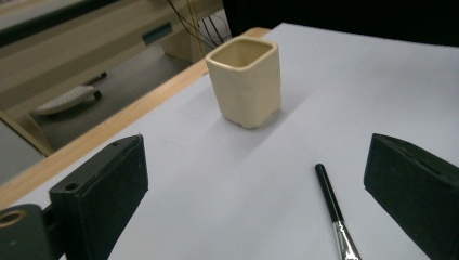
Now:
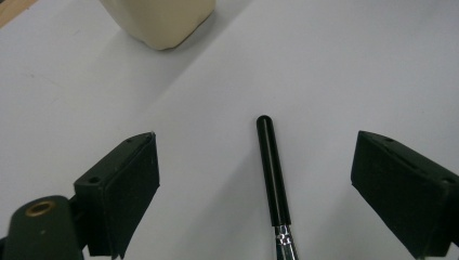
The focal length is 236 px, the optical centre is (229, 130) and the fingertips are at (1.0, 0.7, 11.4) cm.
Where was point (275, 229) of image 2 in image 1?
[335, 224]
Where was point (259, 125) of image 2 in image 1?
[316, 169]
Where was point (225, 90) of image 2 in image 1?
[292, 151]
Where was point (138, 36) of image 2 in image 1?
[233, 119]
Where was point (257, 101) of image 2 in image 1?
[313, 156]
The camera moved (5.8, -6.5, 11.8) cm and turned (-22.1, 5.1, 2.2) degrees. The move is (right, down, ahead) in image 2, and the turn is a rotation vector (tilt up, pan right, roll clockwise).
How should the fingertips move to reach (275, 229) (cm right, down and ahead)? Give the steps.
In image 1: (335, 224)
Lens distortion: small
Corrected for the turn = (335, 224) rotated by (22.1, -5.1, -2.2) degrees = (306, 124)
Parallax in y = 124 − 229 = -105 px
Pixels from centre = 124 − 130 = -6 px
Depth = (focal length × move down − pixels from centre × move ahead) / parallax = (236 × (-6.5) − (-6) × 11.8) / (-105) = (-1534 − (-70.8)) / (-105) = -1463.2 / (-105) = 13.9 cm
Right of the camera = (x − centre x) × depth / focal length = (275 − 229) × 13.9 / 236 = 2.7 cm
Down from the camera = (y − centre y) × depth / focal length = (229 − 130) × 13.9 / 236 = 5.8 cm
Offset = (right, down, depth) − fingertips = (2.7, 5.8, 13.9) − (1.0, 0.7, 11.4) = (1.7, 5.1, 2.5) cm
Is that point where the fingertips would close? no
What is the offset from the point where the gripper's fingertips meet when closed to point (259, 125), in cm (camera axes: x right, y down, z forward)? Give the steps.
In image 1: (316, 169)
Lens distortion: small
Corrected for the turn = (316, 169) rotated by (22.1, -5.1, -2.2) degrees = (293, 74)
Parallax in y = 74 − 125 = -51 px
Pixels from centre = 74 − 130 = -56 px
Depth = (focal length × move down − pixels from centre × move ahead) / parallax = (236 × (-6.5) − (-56) × 11.8) / (-51) = (-1534 − (-660.8)) / (-51) = -873.2 / (-51) = 17.1 cm
Right of the camera = (x − centre x) × depth / focal length = (259 − 229) × 17.1 / 236 = 2.2 cm
Down from the camera = (y − centre y) × depth / focal length = (125 − 130) × 17.1 / 236 = -0.4 cm
Offset = (right, down, depth) − fingertips = (2.2, -0.4, 17.1) − (1.0, 0.7, 11.4) = (1.2, -1.1, 5.7) cm
Is that point where the fingertips would close? no
